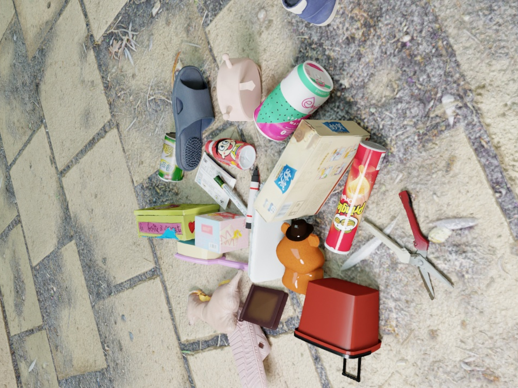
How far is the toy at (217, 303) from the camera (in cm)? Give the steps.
Opposite edges: (242, 270), (190, 324)
Actual span ≈ 18.8 cm
Span in pixels = √((242 - 190)² + (324 - 270)²) = 75 px
Focal length ≈ 500 px
Distance = focal length × actual span / span in pixels = 500 × 18.8 / 75 = 125.3 cm
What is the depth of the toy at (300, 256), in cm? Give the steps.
Opposite edges: (290, 223), (305, 294)
Actual span ≈ 14.9 cm
Span in pixels = √((305 - 290)² + (294 - 223)²) = 73 px
Distance = focal length × actual span / span in pixels = 500 × 14.9 / 73 = 102.1 cm
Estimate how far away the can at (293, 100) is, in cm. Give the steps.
Opposite edges: (260, 132), (324, 68)
Actual span ≈ 18.2 cm
Span in pixels = √((324 - 260)² + (132 - 68)²) = 91 px
Distance = focal length × actual span / span in pixels = 500 × 18.2 / 91 = 100.0 cm
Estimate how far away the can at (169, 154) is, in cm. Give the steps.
Opposite edges: (171, 132), (170, 181)
Actual span ≈ 13.1 cm
Span in pixels = √((171 - 170)² + (181 - 132)²) = 49 px
Distance = focal length × actual span / span in pixels = 500 × 13.1 / 49 = 133.7 cm
